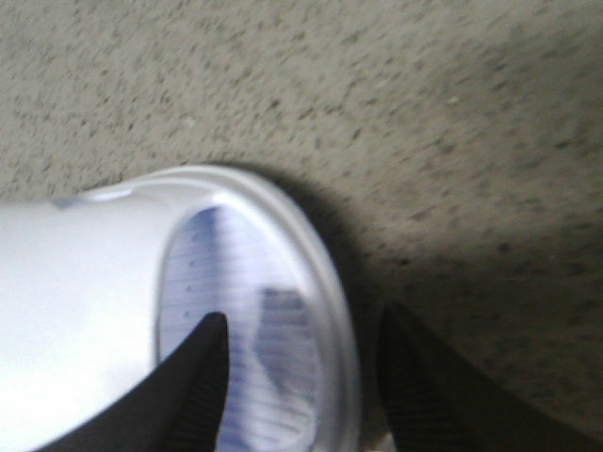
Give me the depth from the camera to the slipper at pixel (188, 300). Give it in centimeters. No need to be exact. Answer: About 14 centimeters
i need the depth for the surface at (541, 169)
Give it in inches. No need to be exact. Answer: About 5 inches
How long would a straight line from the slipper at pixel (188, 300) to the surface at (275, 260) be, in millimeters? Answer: About 32 millimeters
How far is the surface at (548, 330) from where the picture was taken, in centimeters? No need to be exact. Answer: About 11 centimeters
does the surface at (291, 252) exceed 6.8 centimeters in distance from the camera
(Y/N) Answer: Y
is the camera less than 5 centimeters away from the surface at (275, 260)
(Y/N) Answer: N
